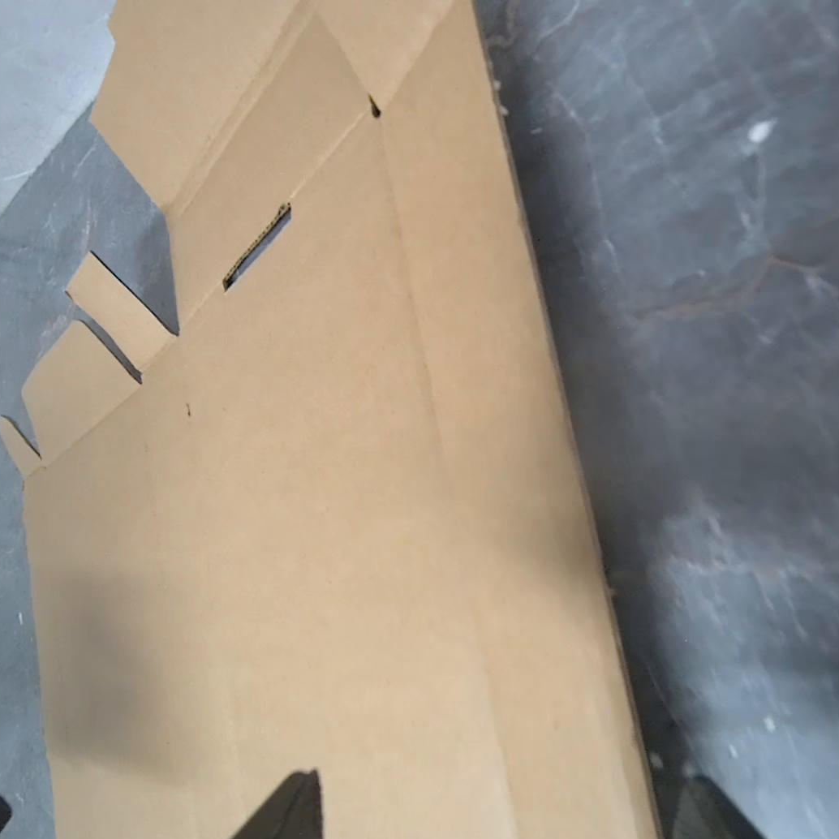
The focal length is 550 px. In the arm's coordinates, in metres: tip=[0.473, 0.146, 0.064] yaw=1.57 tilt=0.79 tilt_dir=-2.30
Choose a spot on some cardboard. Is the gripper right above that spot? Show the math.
Cardboard: at (319, 590)
Spot straight below the gripper: (604, 720)
Gap right in the picture ≈ -0.112 m
Gap up in the picture ≈ 0.020 m
Picture right, in the arm's axes = (cos(yaw), sin(yaw)) = (cos(1.57), sin(1.57)) = (0.001, 1.000)
Picture up, in the arm's axes = (-sin(yaw), cos(yaw)) = (-1.000, 0.001)
Move = gap right × picture right + gap up × picture up = -0.112 × (0.001, 1.000) + 0.020 × (-1.000, 0.001) = (-0.020, -0.112) m
Goal = tip + move = (0.473, 0.146) + (-0.020, -0.112) = (0.453, 0.034) m
Length of the move = √((-0.020)² + (-0.112)²) = 0.114 m
Lined up (within 0.02 m)? 0.114 ≥ 0.02, so no
